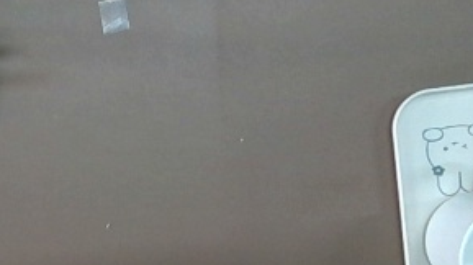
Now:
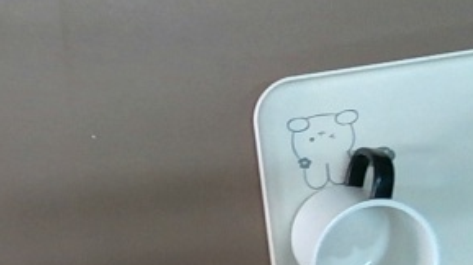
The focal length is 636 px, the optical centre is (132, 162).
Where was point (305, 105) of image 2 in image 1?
[439, 116]
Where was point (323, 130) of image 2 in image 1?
[456, 140]
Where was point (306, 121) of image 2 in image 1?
[441, 132]
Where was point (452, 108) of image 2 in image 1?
out of view
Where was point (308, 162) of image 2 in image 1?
[441, 170]
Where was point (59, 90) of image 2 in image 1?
[212, 96]
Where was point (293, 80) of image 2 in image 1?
[429, 93]
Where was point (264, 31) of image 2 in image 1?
[402, 48]
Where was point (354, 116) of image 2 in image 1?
out of view
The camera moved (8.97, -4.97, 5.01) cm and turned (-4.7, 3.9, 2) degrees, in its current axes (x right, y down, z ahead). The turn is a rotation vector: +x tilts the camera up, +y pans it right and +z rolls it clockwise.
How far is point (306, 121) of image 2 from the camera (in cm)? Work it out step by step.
Match in image 1: (441, 132)
Lens distortion: small
Without the rotation = (441, 132) rotated by (4.7, -3.9, -2) degrees = (389, 71)
Shift in x = 389 − 306 = 83 px
Pixels from centre = 389 − 132 = 257 px
Depth = (focal length × move right − pixels from centre × move ahead) ÷ shift = (636 × 8.97 − 257 × 5.01) ÷ 83 = (5704.92 − 1287.57) ÷ 83 = 4417.35 ÷ 83 = 53.2 cm
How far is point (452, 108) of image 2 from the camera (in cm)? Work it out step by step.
Match in image 1: out of view, so can't triangulate
Depth by eye ≈ 52.9 cm
